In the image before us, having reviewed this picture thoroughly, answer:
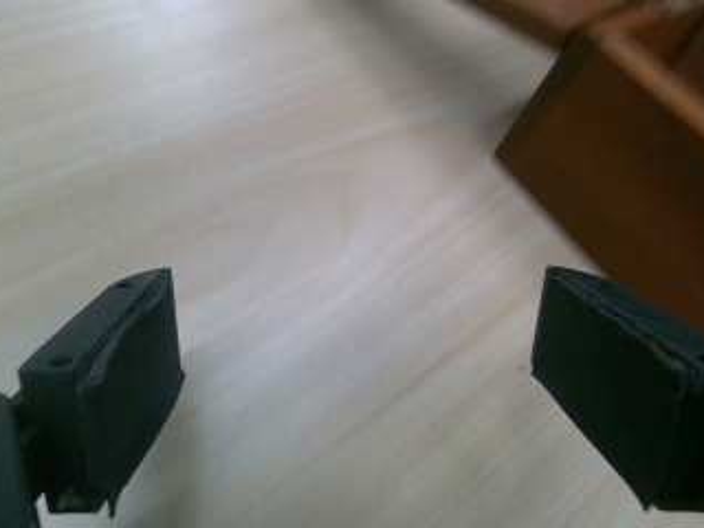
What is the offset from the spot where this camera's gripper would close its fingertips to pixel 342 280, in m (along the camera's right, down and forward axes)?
(-0.003, -0.002, 0.023)

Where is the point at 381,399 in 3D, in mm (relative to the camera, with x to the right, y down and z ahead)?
(7, 34, 122)

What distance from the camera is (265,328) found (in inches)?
4.88

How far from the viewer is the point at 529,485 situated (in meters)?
0.12

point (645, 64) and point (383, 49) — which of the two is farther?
point (383, 49)

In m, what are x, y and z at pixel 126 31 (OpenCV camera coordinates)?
(-0.080, -0.083, 0.162)

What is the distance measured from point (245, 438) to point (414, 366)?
0.05 metres

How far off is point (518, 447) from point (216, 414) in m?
0.08

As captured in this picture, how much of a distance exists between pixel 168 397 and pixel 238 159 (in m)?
0.09

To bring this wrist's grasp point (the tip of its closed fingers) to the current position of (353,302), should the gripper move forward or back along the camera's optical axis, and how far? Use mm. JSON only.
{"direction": "forward", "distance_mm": 20}

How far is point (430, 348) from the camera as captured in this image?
0.13 meters

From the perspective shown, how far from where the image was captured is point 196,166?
0.468 feet

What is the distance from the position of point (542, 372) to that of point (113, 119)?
13.9cm

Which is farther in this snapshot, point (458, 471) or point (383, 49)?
point (383, 49)

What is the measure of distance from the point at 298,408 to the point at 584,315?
6.8 cm

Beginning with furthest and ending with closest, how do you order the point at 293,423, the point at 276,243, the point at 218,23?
the point at 218,23 > the point at 276,243 > the point at 293,423

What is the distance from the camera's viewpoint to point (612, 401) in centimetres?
7.6

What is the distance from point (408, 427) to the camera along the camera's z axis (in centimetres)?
12.1

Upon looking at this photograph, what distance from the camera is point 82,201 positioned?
129mm

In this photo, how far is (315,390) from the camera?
120 millimetres

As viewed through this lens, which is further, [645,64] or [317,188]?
[317,188]

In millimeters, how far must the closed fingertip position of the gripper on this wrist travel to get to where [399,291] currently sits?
29

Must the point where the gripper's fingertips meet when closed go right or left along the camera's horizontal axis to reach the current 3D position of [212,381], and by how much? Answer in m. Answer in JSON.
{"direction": "left", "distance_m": 0.035}

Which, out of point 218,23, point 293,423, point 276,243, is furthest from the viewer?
point 218,23

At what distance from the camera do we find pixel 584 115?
5.41 inches

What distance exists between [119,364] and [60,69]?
131 millimetres

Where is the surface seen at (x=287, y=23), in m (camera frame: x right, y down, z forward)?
(-0.025, -0.093, 0.182)
